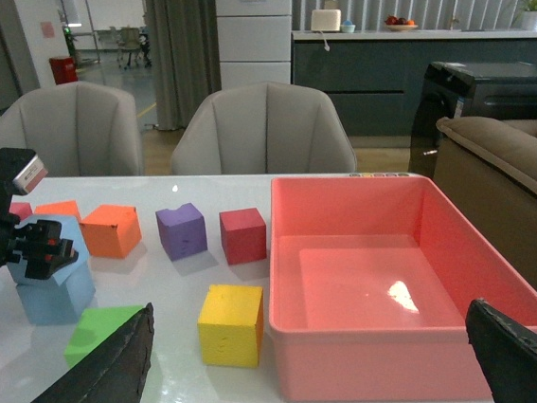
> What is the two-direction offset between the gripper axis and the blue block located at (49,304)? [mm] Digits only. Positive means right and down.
(-264, 232)
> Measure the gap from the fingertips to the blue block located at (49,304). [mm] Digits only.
439
